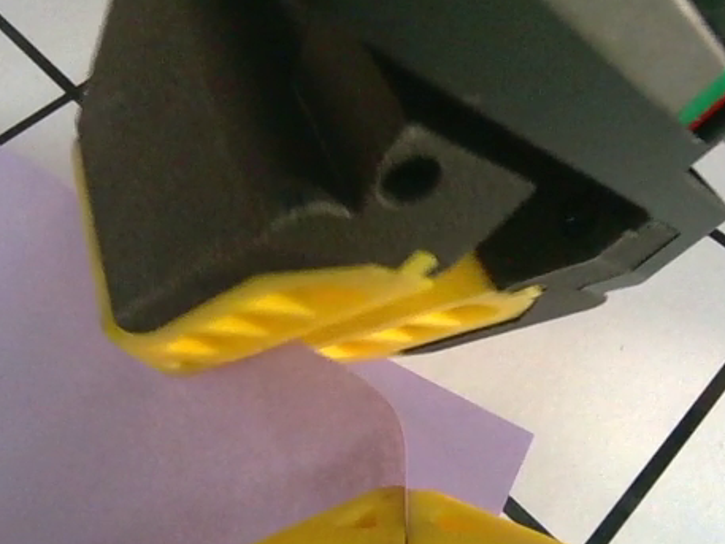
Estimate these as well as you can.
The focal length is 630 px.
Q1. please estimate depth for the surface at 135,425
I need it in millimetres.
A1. 153mm

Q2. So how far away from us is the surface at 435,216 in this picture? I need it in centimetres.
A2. 6.1cm

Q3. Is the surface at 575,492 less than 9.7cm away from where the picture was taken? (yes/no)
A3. no

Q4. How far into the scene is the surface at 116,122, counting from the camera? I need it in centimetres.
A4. 7.7cm

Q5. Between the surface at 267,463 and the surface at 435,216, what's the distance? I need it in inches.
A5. 4.1in

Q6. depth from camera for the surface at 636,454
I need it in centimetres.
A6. 14.8cm

